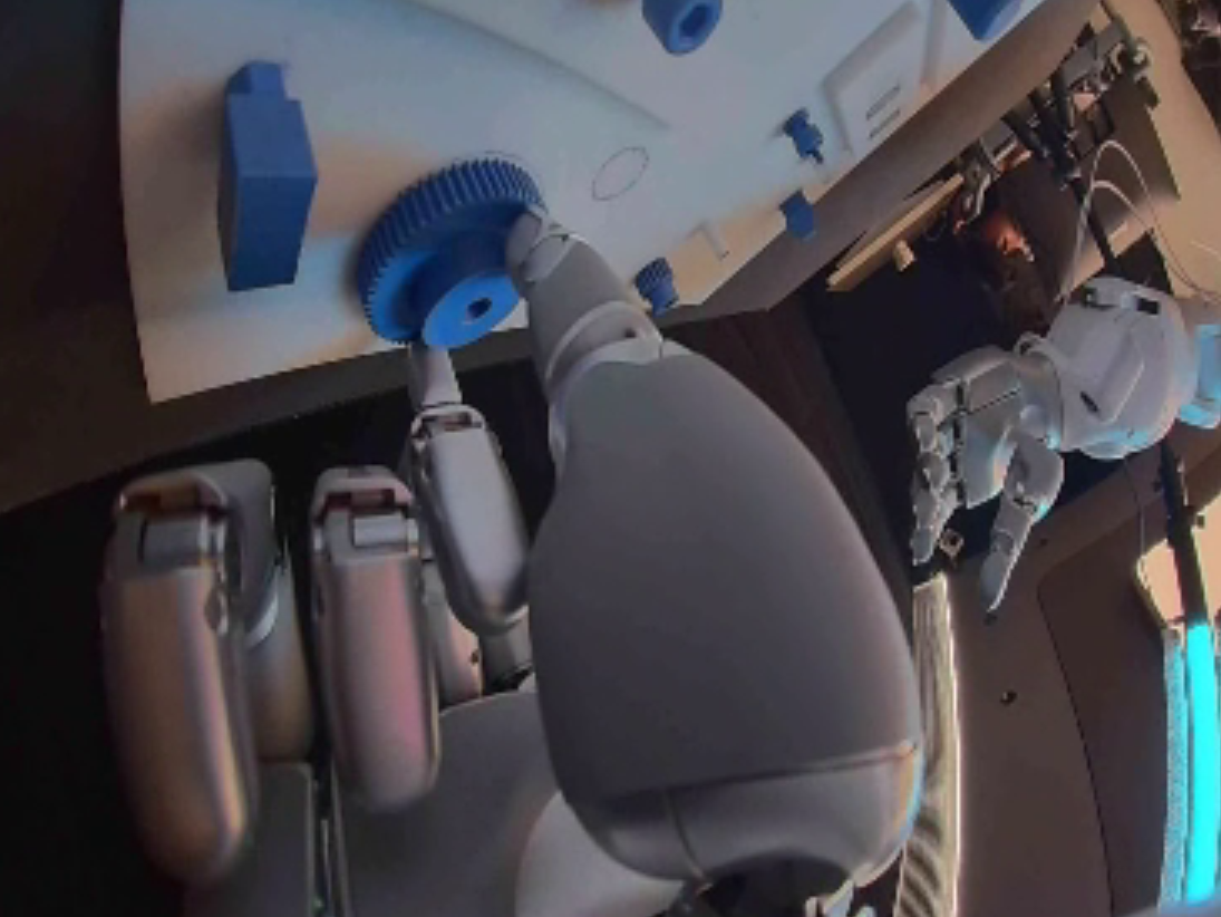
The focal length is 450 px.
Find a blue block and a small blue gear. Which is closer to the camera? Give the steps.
Blue block: at (269, 165), depth ≈ 5.3 cm
Small blue gear: at (436, 272), depth ≈ 11.6 cm
Comparison: 5.3 < 11.6
Closer: blue block
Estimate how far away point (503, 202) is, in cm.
11.2
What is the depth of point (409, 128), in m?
0.090
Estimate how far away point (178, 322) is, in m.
0.093
